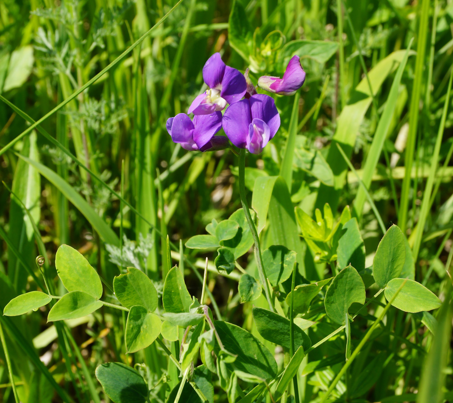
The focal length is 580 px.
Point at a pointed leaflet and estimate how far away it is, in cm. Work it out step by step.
Position in the image: (389, 256)
Edge pixels: (380, 287), (398, 226)
Apparent size = sqrt((398 - 380)^2 + (287 - 226)^2) = 64 px
True size ≈ 2.5 cm
Distance = focal length * true size / apparent size = 580 * 2.5 / 64 = 22.7 cm
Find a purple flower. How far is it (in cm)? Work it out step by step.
Position in the image: (219, 87)
Edge pixels: (202, 114), (230, 67)
Apparent size = sqrt((230 - 202)^2 + (114 - 67)^2) = 55 px
True size ≈ 2.1 cm
Distance = focal length * true size / apparent size = 580 * 2.1 / 55 = 22.1 cm
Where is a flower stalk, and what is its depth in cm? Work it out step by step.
Position in the image: (253, 227)
Edge pixels: (240, 149), (273, 311)
Apparent size = sqrt((273 - 240)^2 + (311 - 149)^2) = 165 px
True size ≈ 6.2 cm
Distance = focal length * true size / apparent size = 580 * 6.2 / 165 = 21.8 cm
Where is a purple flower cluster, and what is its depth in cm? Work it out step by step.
Position in the image: (240, 113)
Edge pixels: (172, 138), (304, 75)
Apparent size = sqrt((304 - 172)^2 + (138 - 75)^2) = 146 px
True size ≈ 5.6 cm
Distance = focal length * true size / apparent size = 580 * 5.6 / 146 = 22.2 cm
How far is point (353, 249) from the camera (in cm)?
25.7
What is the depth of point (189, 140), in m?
0.221
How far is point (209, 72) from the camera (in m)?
0.225
